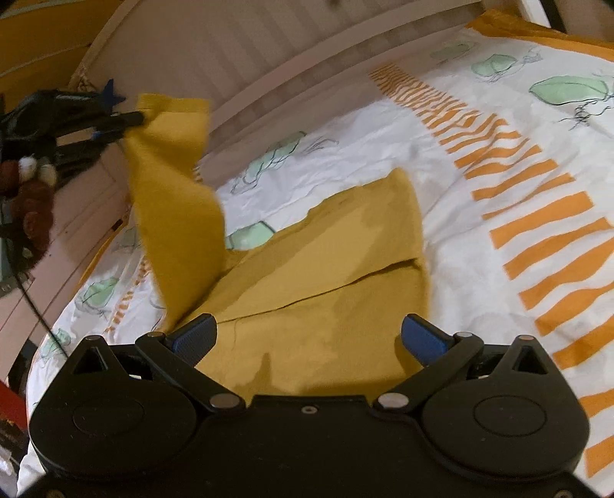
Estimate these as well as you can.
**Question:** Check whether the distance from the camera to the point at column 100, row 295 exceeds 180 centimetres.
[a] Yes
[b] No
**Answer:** [b] No

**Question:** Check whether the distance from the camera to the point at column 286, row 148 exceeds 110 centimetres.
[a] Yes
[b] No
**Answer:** [b] No

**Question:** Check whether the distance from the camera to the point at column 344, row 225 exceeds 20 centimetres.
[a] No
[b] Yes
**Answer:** [b] Yes

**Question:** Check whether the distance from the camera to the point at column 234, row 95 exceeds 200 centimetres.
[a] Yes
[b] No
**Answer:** [b] No

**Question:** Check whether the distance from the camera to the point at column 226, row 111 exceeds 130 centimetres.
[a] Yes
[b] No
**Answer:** [b] No

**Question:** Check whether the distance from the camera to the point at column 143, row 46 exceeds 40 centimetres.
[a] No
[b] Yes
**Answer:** [b] Yes

